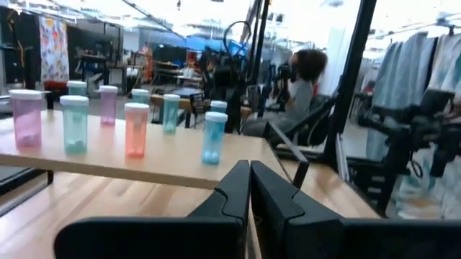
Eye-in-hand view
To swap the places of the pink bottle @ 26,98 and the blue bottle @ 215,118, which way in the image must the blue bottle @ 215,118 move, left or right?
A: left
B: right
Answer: A: left
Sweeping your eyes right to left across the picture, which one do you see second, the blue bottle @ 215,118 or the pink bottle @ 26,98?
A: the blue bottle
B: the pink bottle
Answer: B: the pink bottle
